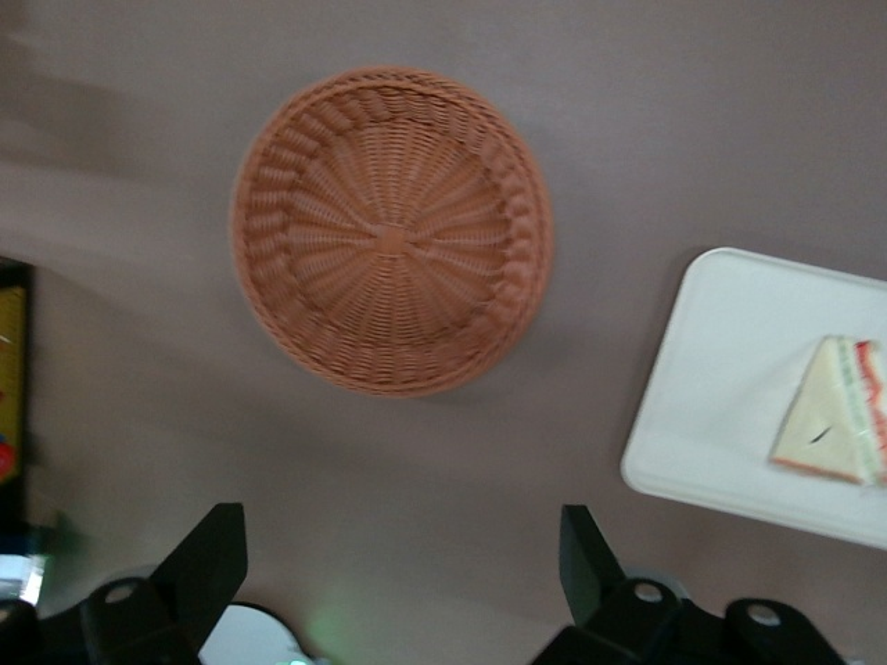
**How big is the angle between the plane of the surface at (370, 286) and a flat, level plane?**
1 degree.

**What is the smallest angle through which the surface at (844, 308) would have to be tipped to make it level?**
0 degrees.

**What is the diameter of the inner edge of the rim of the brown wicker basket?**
0.273 meters.

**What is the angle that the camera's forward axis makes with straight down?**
15 degrees.

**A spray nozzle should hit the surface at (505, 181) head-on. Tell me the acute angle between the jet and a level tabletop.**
31 degrees.

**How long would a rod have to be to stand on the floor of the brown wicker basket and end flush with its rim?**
0.045 meters.

